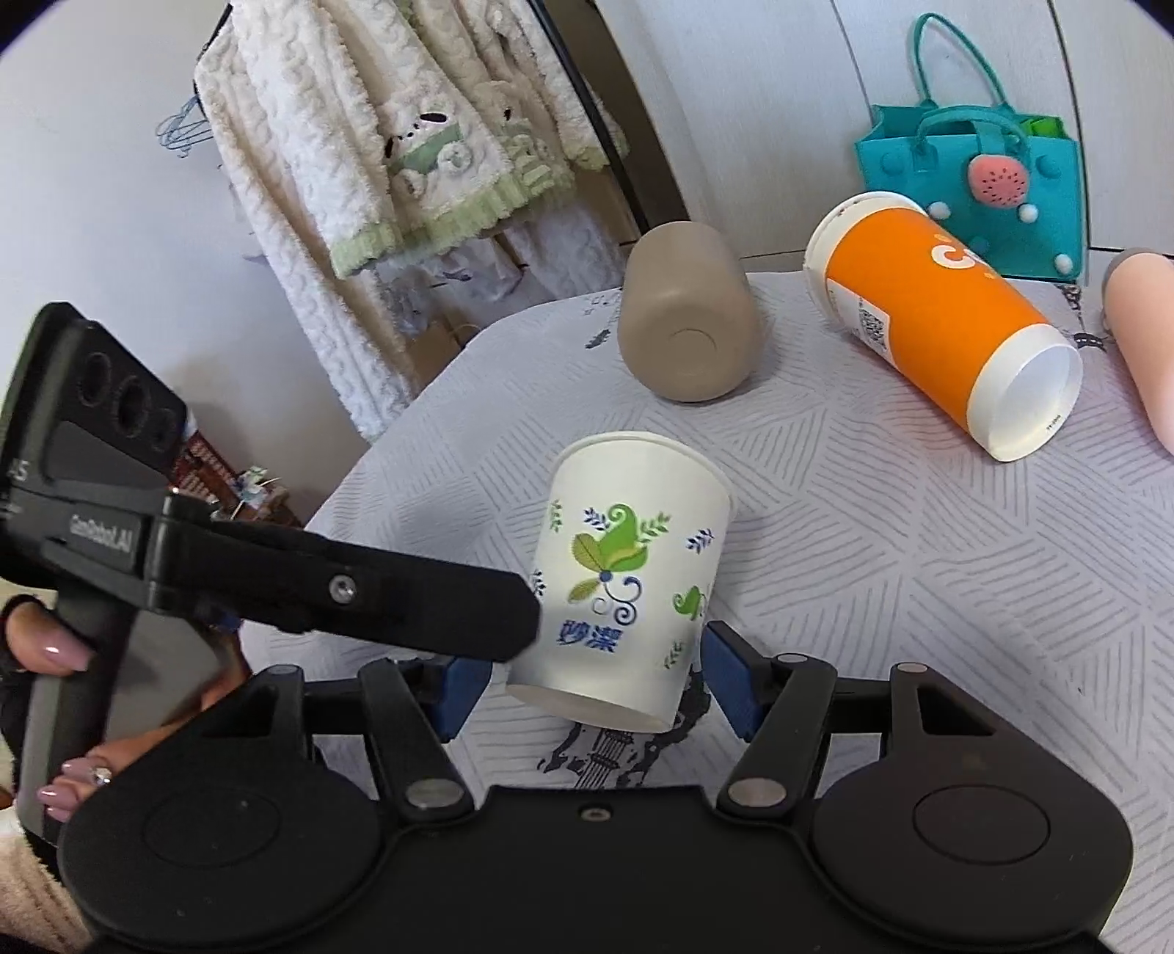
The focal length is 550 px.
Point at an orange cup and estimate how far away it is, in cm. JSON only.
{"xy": [946, 322], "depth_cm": 17.4}
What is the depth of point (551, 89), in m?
0.678
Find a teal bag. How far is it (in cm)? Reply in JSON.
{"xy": [969, 183], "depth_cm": 43.0}
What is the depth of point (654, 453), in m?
0.144
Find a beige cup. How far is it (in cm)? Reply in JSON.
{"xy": [684, 315], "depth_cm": 24.5}
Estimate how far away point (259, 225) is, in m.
0.697
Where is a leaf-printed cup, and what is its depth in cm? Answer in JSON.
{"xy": [631, 579], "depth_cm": 13.4}
